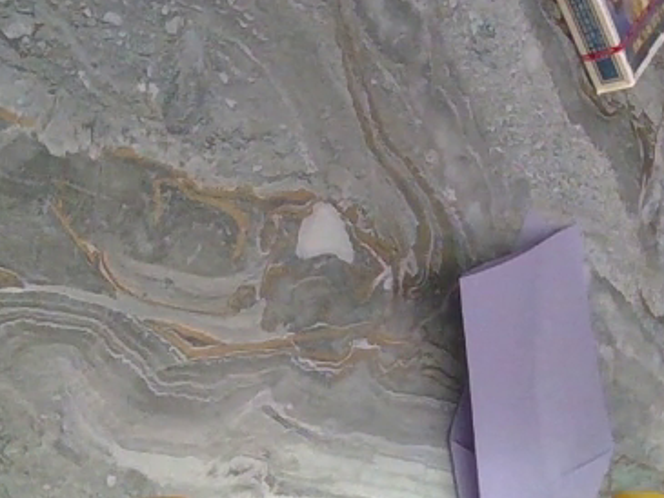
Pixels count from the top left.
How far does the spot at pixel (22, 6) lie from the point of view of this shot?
16.7 centimetres
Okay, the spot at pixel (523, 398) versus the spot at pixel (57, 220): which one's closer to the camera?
The spot at pixel (57, 220)
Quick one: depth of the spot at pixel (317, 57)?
21.8 centimetres
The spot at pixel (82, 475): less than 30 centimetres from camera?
Yep
